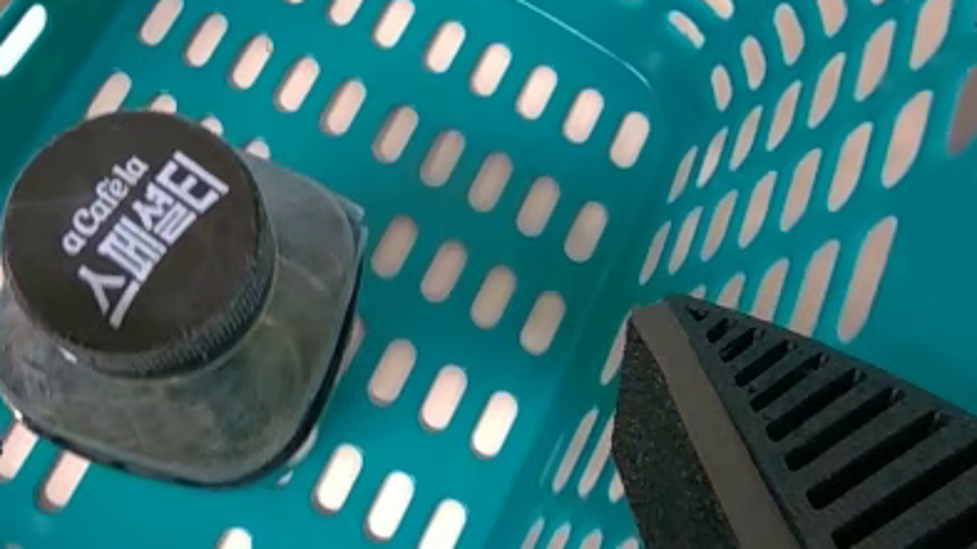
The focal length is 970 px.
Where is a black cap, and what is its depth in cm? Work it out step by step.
Location: (135, 232)
Opposite edges: (49, 334), (232, 151)
Size in the image = sqrt((232 - 49)**2 + (334 - 151)**2) = 259 px
Physical size ~ 3.8 cm
Distance = focal length * physical size / size in the image = 970 * 3.8 / 259 = 14.2 cm
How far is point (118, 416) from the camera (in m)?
0.17
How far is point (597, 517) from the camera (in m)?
0.23
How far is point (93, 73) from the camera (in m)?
0.33
